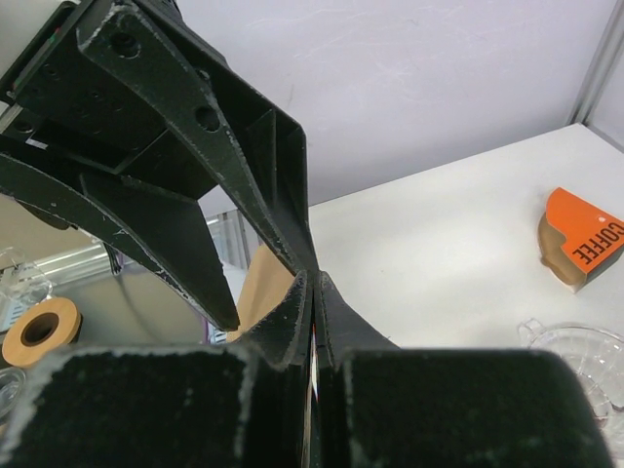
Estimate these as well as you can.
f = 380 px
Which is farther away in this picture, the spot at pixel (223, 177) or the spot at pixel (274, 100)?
the spot at pixel (274, 100)
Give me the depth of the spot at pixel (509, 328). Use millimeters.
~547 mm
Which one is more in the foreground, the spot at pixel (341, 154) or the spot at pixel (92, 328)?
the spot at pixel (92, 328)
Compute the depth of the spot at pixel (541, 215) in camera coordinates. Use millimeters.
~665 mm
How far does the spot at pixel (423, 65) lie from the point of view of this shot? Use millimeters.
~664 mm
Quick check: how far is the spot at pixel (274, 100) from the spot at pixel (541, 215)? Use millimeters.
~506 mm
